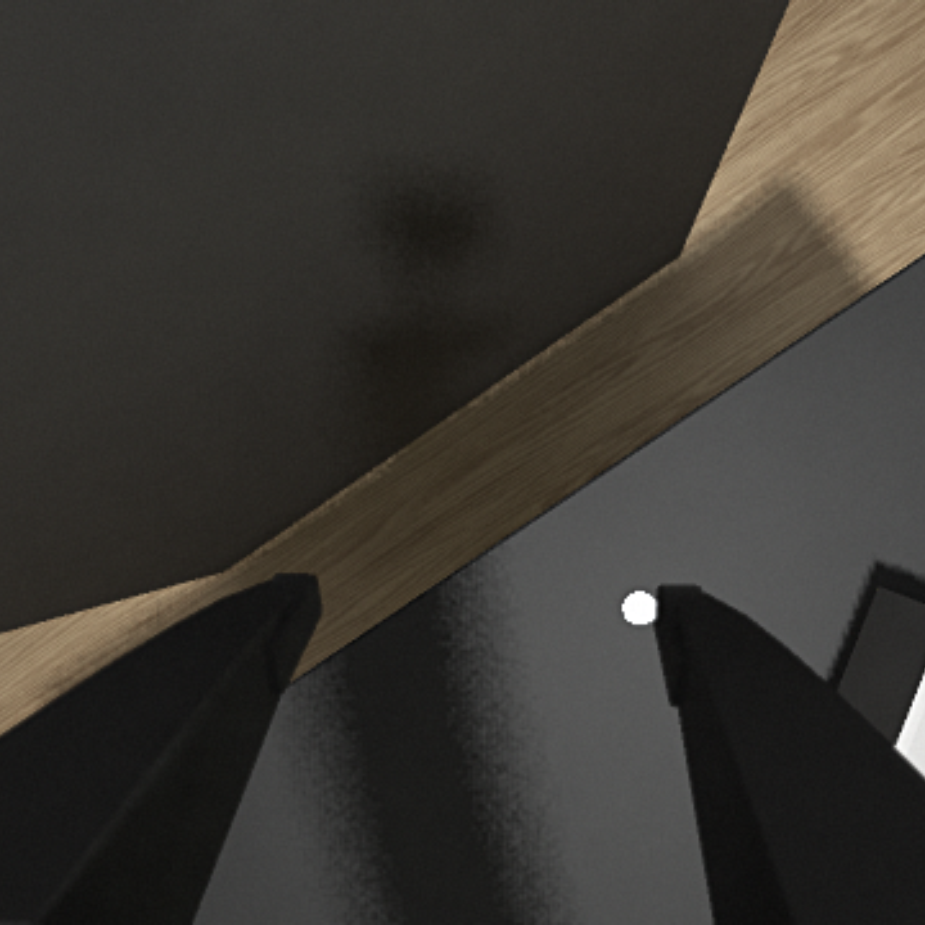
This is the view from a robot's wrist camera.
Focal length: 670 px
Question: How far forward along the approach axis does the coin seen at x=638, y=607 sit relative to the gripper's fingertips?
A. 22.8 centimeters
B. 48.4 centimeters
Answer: A. 22.8 centimeters

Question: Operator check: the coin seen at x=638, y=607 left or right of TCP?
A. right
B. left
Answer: A. right

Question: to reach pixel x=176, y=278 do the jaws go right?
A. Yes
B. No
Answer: B. No

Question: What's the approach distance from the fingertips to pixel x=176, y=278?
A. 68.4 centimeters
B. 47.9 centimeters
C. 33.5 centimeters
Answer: C. 33.5 centimeters

